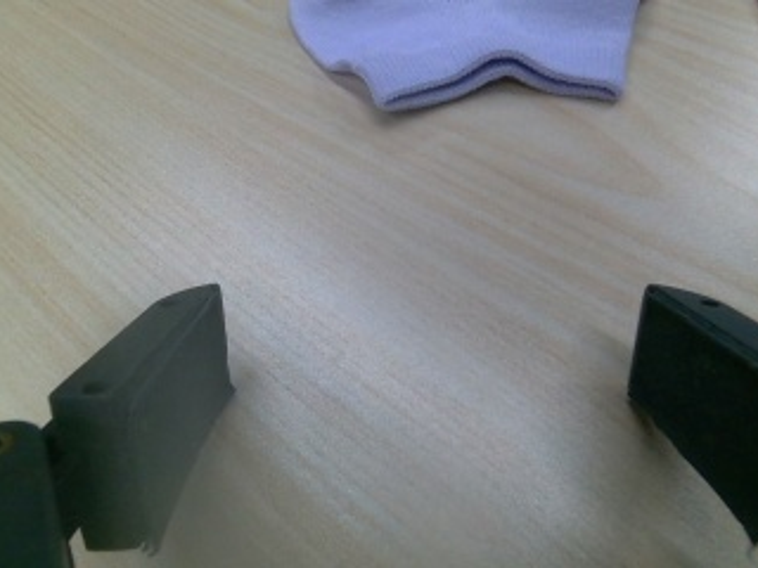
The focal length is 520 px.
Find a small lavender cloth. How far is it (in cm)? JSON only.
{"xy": [427, 48], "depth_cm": 14.8}
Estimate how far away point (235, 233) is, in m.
0.12
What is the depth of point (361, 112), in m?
0.14
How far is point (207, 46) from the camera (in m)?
0.15
